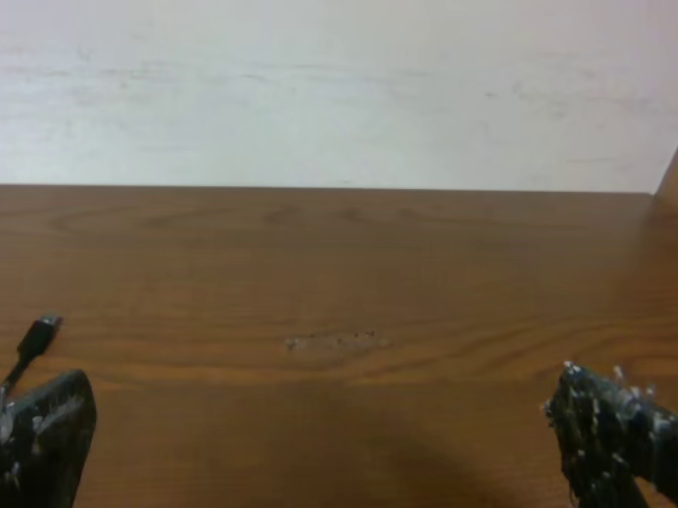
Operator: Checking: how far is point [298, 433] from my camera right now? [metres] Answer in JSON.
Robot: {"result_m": 0.28}
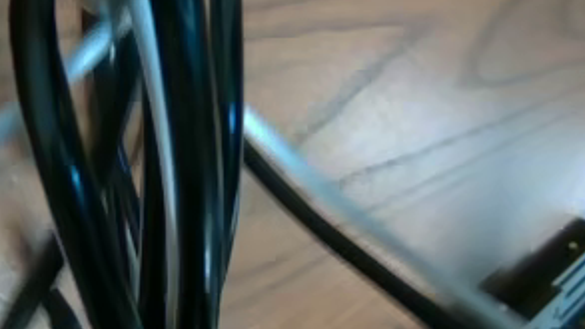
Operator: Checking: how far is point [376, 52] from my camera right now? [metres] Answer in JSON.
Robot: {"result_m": 0.26}
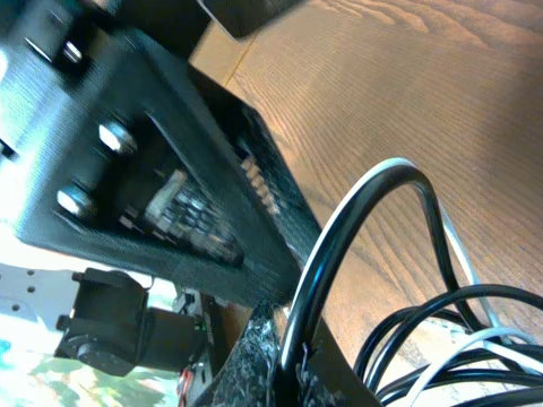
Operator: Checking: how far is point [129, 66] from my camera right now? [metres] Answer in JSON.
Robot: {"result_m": 0.09}
